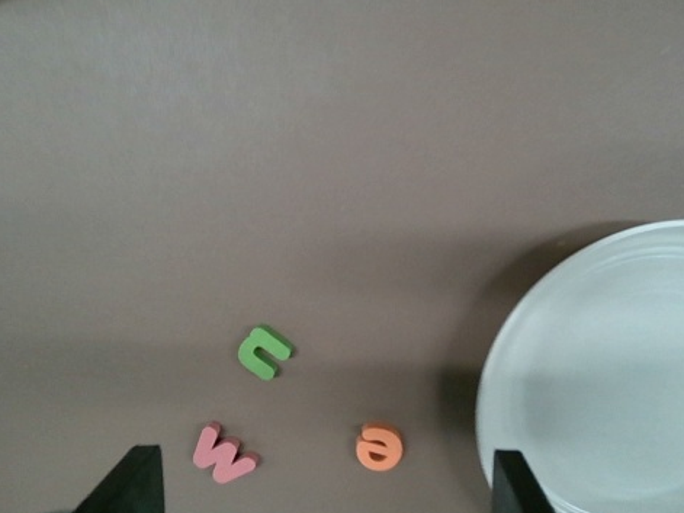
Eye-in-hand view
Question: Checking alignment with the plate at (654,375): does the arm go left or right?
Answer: right

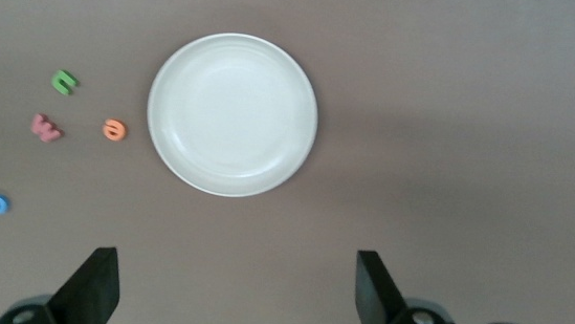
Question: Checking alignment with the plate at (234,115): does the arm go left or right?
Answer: left

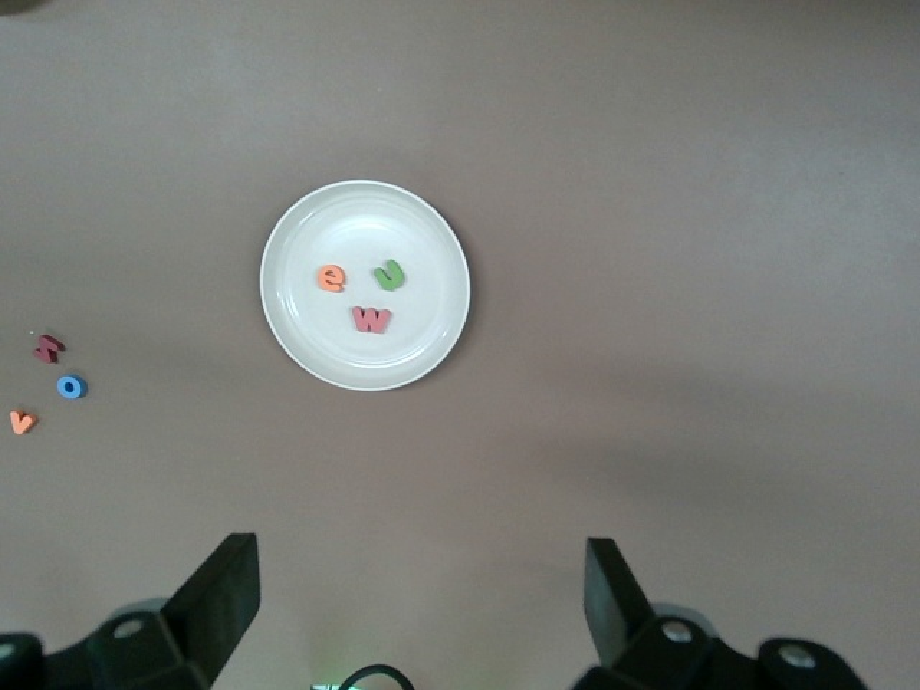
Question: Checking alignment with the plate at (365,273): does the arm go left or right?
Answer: left

